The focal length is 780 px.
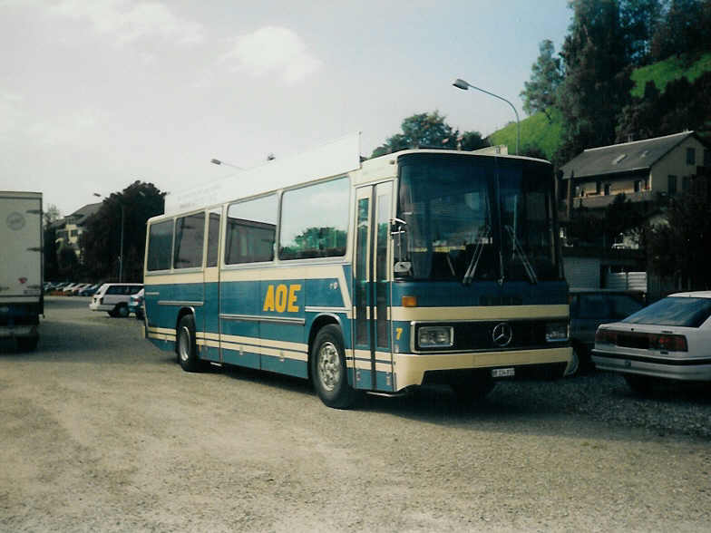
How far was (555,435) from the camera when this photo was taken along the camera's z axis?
7.58m

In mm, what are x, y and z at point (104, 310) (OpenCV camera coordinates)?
(-12156, 2132, 37786)

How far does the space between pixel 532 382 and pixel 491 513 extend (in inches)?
290

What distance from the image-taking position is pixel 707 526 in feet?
15.5

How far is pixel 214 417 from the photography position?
863cm

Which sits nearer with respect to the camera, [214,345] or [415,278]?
[415,278]

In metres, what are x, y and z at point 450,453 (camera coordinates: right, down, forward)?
(0.82, 1.63, 6.75)

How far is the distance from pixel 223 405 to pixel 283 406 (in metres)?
0.75

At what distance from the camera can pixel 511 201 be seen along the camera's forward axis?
8670 millimetres

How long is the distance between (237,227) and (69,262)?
2782 inches

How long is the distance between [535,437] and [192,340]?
7.60 metres

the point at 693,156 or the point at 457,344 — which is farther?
the point at 693,156

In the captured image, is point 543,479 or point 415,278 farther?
point 415,278

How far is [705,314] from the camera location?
983cm

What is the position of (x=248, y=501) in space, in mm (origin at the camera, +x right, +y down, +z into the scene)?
(-708, 1565, 5172)

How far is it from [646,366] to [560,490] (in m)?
4.88

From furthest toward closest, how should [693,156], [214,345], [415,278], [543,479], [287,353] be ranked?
[693,156] > [214,345] > [287,353] > [415,278] > [543,479]

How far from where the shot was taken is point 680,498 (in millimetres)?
5305

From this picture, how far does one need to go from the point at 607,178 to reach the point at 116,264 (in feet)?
154

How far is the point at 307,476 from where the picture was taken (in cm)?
588

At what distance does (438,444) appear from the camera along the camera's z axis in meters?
7.18

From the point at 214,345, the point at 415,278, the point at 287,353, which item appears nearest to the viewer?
the point at 415,278

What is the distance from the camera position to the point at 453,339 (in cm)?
805
